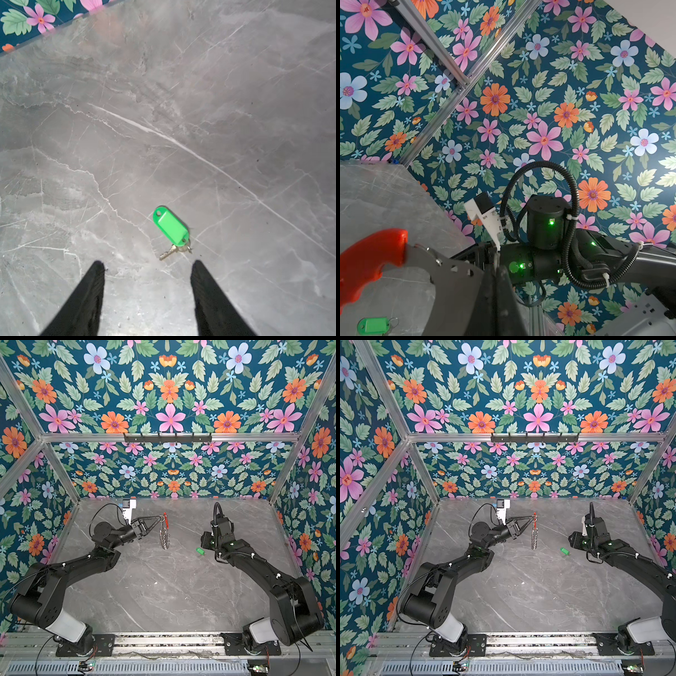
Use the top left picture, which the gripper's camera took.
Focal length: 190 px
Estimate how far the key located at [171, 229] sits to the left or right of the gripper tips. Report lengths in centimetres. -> Right by 3.1 cm
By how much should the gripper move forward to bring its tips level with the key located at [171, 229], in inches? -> 3.8 in
